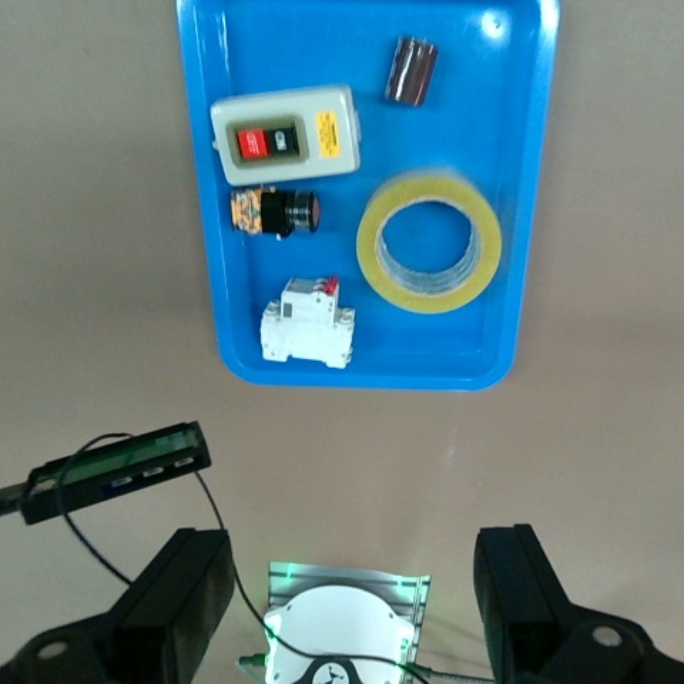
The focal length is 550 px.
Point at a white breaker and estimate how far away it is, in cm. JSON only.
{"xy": [307, 325], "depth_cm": 47.3}
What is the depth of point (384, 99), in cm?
42.5
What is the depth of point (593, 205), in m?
0.459
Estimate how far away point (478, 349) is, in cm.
51.5
